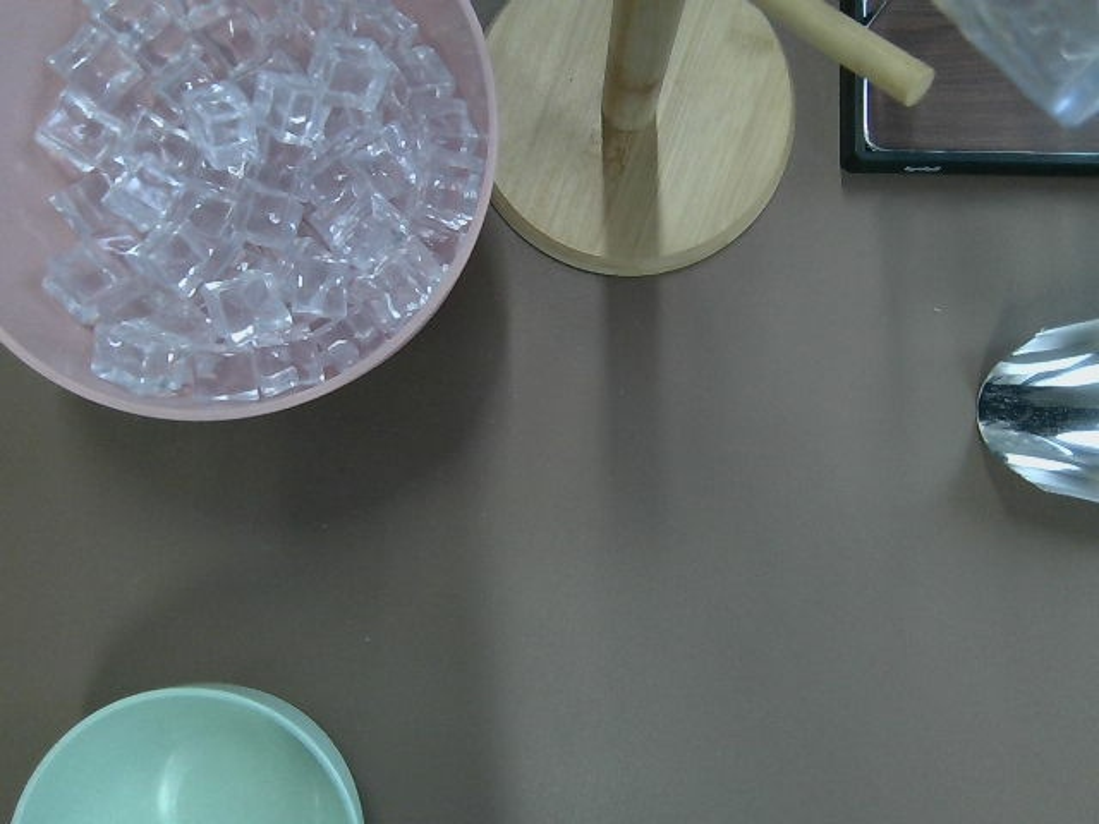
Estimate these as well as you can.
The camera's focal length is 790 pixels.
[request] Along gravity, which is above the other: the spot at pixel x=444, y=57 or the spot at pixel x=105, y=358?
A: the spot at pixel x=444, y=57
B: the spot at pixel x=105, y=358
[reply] B
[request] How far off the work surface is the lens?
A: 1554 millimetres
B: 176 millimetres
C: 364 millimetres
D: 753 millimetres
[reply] C
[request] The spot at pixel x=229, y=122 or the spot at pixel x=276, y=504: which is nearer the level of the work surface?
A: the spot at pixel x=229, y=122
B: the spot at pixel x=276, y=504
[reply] B
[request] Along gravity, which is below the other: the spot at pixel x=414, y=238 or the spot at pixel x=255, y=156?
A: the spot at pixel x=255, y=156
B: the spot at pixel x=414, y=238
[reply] A
